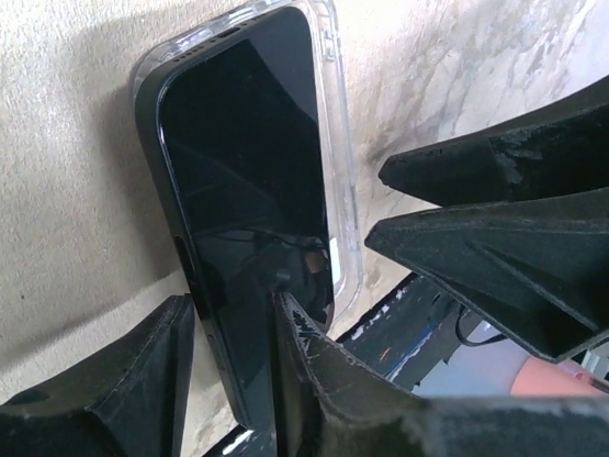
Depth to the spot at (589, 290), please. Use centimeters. The camera is 16.8 centimeters from the spot at (589, 290).
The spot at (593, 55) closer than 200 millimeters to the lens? no
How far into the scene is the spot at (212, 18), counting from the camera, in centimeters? Roughly 13.2 centimeters.
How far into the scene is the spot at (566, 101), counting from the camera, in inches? Around 7.3 inches.
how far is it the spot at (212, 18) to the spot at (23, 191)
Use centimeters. 7.0 centimeters or so.
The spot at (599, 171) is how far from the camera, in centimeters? 18.7 centimeters from the camera.
